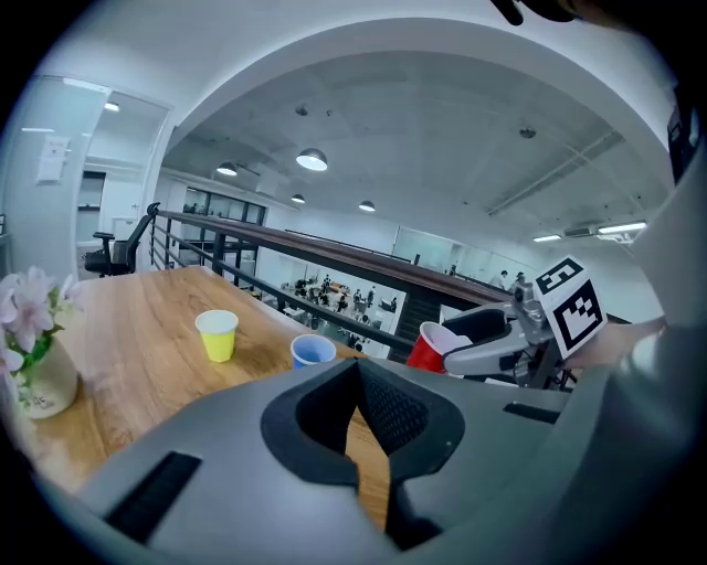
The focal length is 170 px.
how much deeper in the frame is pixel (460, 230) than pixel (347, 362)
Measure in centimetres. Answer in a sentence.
That's about 489 cm.

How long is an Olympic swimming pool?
50 metres

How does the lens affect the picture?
The wide fisheye lens bends straight lines and leaves the corners dark.

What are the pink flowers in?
The pink flowers are in a pale vase on the table.

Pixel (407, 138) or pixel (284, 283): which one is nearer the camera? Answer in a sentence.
The closer one is pixel (407, 138).

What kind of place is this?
An indoor office-like space overlooking a lower floor

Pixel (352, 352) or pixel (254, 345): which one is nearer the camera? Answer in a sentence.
Pretty sure it's pixel (254, 345).

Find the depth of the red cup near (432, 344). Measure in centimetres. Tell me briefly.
Approximately 19 cm.

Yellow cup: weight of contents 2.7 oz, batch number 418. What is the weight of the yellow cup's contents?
2.7 oz

